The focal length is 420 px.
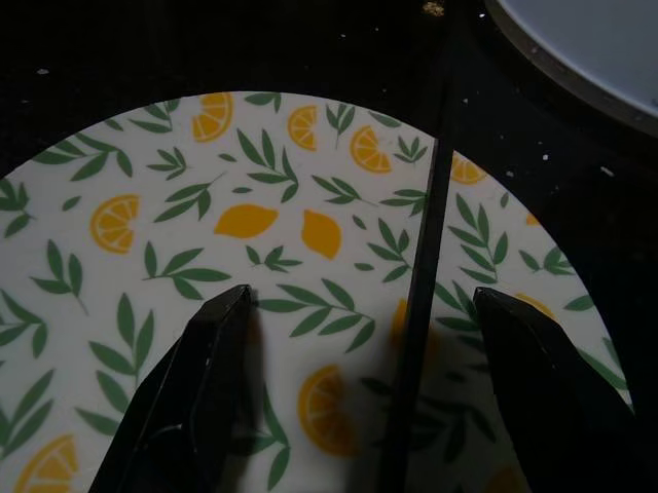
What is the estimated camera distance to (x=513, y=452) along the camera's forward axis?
0.299 ft

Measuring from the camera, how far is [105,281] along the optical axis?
11.0 cm

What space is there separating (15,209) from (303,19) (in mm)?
146

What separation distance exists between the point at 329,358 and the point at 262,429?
0.072 feet

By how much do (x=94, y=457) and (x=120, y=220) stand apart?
0.06 m

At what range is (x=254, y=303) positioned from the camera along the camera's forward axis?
0.11m

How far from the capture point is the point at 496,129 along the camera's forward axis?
6.65 inches

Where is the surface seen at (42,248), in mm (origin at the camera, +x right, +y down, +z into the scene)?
(-78, 3, 113)

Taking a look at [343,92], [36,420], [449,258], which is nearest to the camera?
[36,420]

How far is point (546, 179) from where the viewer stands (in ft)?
0.52

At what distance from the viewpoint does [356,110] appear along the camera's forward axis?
0.15 m

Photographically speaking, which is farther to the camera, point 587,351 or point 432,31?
point 432,31

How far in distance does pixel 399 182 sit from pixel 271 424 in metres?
0.09

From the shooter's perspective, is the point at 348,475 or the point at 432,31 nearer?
the point at 348,475

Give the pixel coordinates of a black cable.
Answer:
(427, 257)

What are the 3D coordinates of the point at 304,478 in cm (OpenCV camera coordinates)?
(-0.5, 5.5, 9.3)

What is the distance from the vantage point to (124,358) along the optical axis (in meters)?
0.10

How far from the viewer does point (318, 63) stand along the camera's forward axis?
17.9cm

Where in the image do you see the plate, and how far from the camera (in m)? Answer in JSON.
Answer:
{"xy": [257, 204], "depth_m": 0.129}
